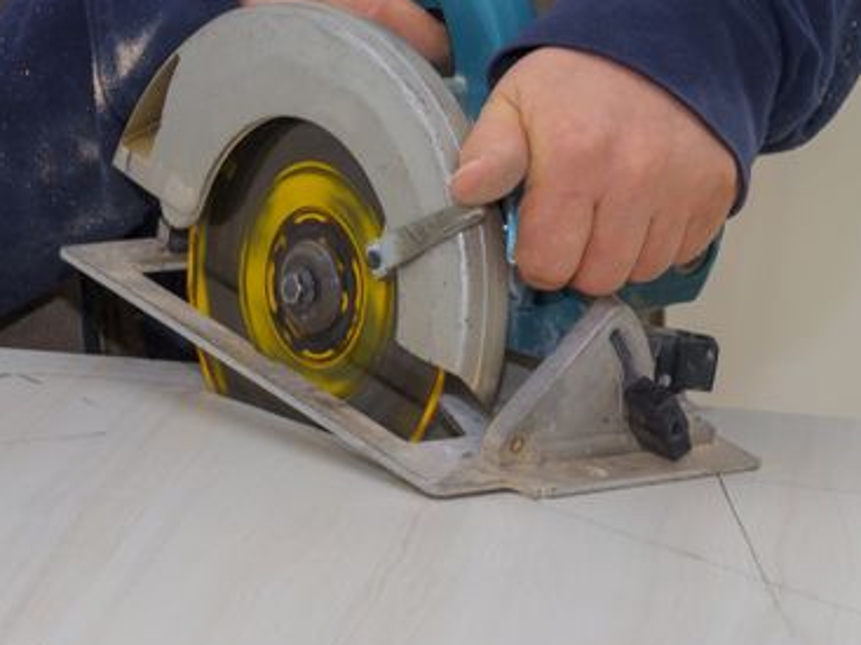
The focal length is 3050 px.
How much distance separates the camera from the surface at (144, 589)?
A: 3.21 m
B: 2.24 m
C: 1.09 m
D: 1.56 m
C
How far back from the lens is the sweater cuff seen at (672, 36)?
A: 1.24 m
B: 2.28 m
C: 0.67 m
A
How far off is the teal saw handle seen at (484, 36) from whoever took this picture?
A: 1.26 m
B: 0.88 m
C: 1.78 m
A
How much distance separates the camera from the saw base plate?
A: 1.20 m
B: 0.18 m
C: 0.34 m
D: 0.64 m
A
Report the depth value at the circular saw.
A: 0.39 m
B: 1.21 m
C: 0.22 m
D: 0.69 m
B
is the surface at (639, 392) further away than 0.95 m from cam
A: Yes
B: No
A
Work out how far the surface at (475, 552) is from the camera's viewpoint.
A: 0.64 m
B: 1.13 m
B
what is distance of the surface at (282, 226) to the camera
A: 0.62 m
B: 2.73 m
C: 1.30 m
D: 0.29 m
C
